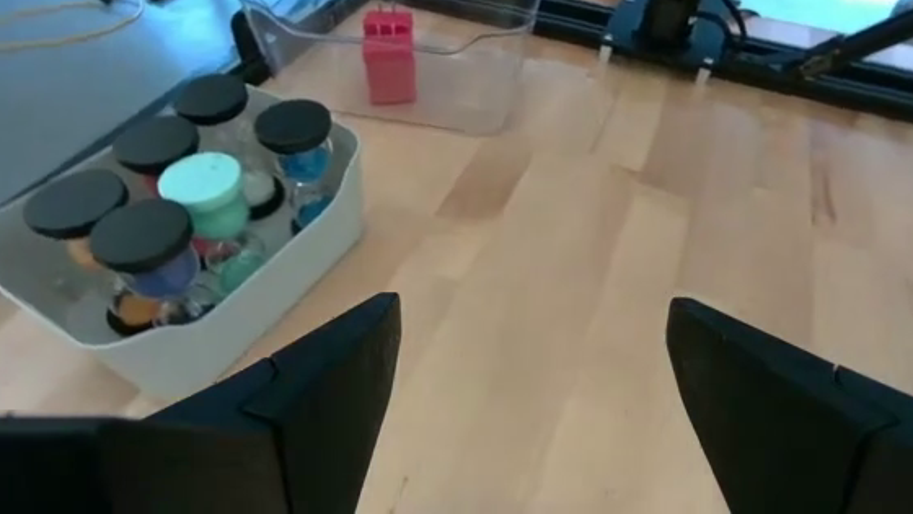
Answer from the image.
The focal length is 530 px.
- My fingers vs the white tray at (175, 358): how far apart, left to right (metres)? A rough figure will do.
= 0.17 to the left
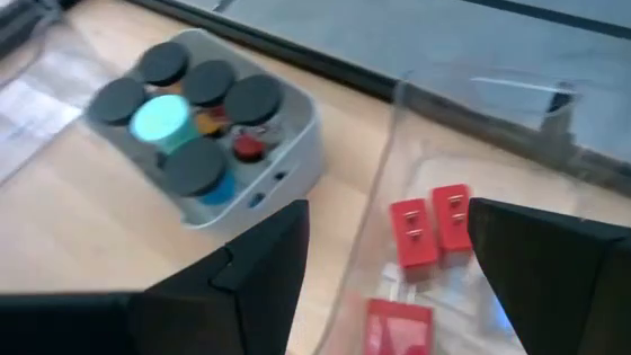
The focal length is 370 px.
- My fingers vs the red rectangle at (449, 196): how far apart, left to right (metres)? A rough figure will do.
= 0.05 to the right
